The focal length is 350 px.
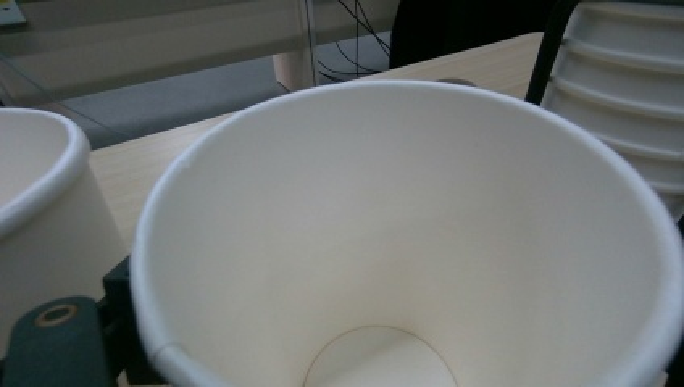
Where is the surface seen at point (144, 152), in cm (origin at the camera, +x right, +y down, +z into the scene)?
(-16.7, -3.5, 29.4)

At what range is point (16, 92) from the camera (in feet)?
3.937

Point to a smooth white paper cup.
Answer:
(404,242)

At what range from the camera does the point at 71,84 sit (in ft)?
4.109

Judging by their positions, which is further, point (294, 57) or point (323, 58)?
point (323, 58)

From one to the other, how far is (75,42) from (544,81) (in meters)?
1.534

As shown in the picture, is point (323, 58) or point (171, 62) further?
point (323, 58)

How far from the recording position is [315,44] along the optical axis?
5.085 feet

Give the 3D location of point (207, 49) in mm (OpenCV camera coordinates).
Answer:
(-538, -578, 1389)

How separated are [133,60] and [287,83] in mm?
782

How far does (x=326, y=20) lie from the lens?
5.031 ft

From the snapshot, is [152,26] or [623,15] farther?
[152,26]

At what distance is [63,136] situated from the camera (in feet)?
0.320

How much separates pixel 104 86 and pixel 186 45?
0.338 meters

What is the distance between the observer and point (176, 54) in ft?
4.428

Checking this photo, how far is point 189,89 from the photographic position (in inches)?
76.05

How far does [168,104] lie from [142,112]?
0.128 meters

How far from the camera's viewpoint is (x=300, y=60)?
1626mm
